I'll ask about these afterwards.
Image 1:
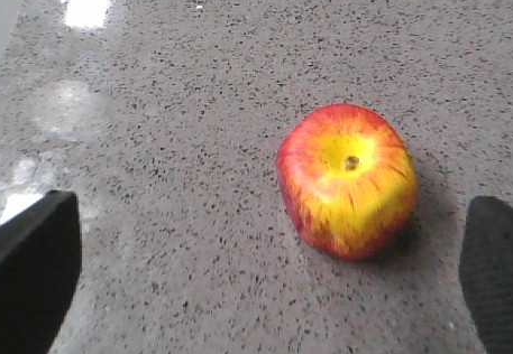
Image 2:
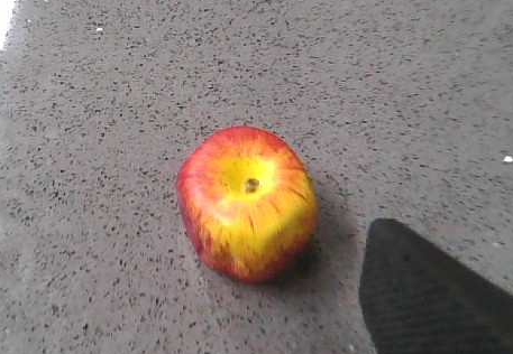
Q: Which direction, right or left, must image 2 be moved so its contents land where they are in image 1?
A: right
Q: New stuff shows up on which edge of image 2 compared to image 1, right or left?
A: right
